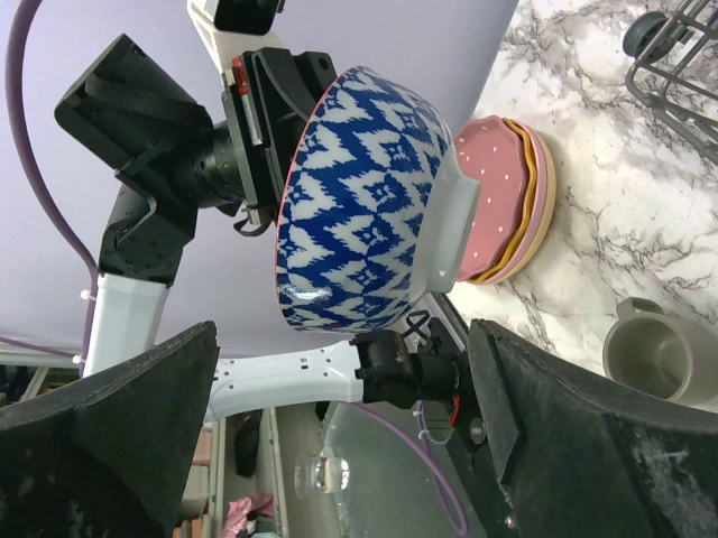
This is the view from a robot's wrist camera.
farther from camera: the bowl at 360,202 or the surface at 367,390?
the surface at 367,390

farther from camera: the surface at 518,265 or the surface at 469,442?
the surface at 469,442

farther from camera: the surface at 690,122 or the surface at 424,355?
the surface at 424,355

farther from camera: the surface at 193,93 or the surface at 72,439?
the surface at 193,93

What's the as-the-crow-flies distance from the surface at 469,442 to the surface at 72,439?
I'd say 54.8 centimeters.

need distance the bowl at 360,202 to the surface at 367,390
Approximately 41.8 centimeters.

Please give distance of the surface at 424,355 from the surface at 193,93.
approx 47.7 centimeters

